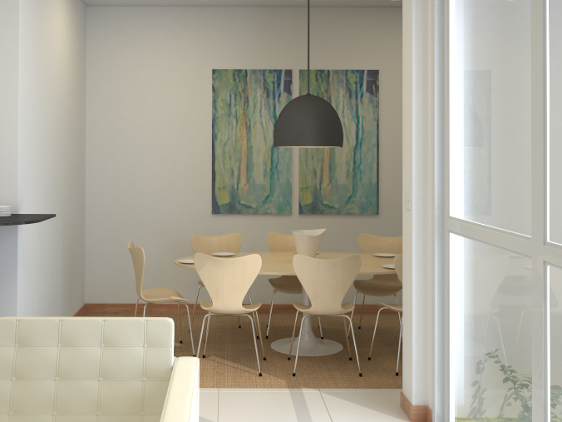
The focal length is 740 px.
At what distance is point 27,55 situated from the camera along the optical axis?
5.20 meters

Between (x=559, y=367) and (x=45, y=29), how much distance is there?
4.49 m

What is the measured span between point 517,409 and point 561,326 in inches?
25.2

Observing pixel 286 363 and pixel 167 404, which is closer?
pixel 167 404

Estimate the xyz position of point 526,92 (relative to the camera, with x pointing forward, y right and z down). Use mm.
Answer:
(3260, 1066, -517)

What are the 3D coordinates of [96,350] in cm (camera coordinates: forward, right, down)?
(311, -78, 58)

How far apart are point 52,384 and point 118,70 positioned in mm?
4962

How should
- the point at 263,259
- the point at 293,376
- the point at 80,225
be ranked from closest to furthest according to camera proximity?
the point at 293,376 < the point at 263,259 < the point at 80,225

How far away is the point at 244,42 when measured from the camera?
7545 mm

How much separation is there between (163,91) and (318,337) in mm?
2927

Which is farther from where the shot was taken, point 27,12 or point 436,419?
point 27,12

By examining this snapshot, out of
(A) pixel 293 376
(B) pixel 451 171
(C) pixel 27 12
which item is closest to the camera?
(B) pixel 451 171

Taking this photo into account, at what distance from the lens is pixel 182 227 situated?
764 cm

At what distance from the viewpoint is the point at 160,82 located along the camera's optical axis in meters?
7.51

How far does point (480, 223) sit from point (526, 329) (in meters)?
0.70

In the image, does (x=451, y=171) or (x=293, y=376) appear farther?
(x=293, y=376)

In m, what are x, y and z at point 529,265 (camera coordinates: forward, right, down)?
(3.28, 1.06, 0.23)

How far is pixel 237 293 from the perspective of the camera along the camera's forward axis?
219 inches

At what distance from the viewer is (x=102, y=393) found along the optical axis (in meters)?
3.07

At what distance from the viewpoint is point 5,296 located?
510cm

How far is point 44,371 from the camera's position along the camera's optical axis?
3070 mm

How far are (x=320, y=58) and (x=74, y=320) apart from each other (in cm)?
511

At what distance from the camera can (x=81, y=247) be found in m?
7.36
